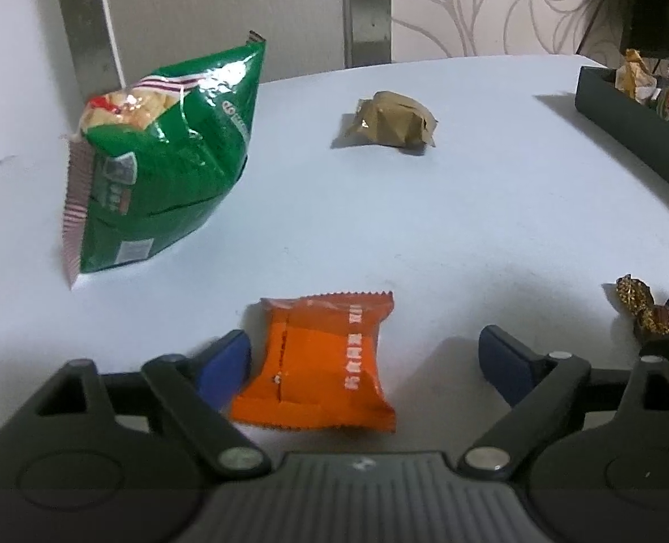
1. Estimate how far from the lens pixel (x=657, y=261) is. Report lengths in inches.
Approx. 7.1 in.
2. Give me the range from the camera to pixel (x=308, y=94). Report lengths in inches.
Approx. 14.2 in.
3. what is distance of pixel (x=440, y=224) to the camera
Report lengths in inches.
Approx. 8.5 in.
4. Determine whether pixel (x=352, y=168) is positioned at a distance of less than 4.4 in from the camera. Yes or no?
No.
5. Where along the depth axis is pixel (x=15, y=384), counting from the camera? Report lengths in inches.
Approx. 6.0 in.
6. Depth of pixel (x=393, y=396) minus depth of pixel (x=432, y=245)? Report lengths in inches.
Approx. -2.2 in.
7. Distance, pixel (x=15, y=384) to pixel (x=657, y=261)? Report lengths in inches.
Approx. 13.2 in.
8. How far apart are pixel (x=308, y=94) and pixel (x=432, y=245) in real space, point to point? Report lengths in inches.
Approx. 8.9 in.
